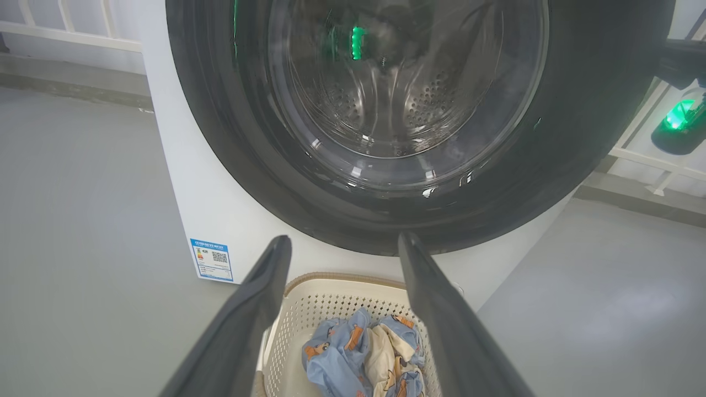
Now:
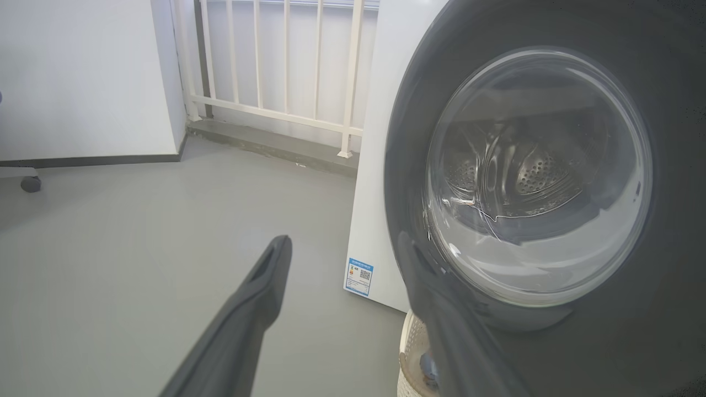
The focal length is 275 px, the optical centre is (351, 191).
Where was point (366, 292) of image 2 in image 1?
[230, 277]
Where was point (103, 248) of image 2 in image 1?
out of view
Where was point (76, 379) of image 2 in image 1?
out of view
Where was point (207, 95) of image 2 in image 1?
out of view
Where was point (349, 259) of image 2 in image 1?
[192, 241]
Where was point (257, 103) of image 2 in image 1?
[63, 25]
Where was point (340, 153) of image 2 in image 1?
hidden
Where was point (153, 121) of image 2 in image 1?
out of view
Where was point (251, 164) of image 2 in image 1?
[72, 115]
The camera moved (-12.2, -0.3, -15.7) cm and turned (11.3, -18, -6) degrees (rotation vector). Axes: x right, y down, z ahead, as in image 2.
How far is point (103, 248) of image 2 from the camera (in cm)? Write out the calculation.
Same point in image 1: out of view, so can't triangulate
Depth ≈ 76.7 cm
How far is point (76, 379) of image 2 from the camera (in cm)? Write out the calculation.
Same point in image 1: out of view, so can't triangulate
Depth ≈ 46.2 cm
